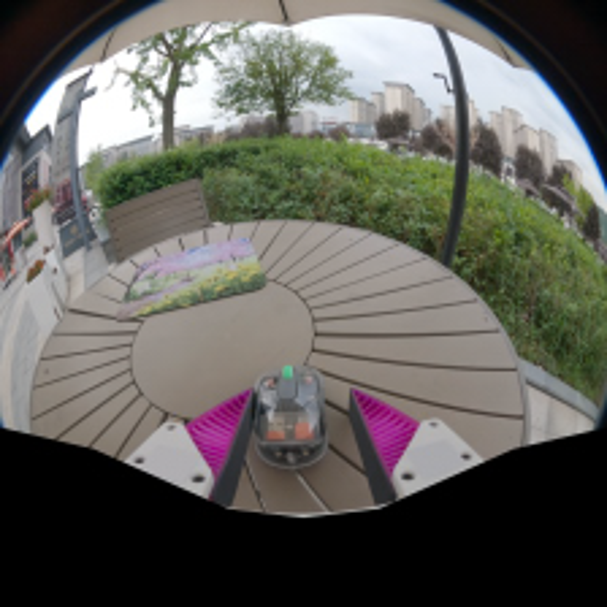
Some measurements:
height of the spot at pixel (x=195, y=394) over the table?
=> 0.0 centimeters
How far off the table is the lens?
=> 20.4 centimeters
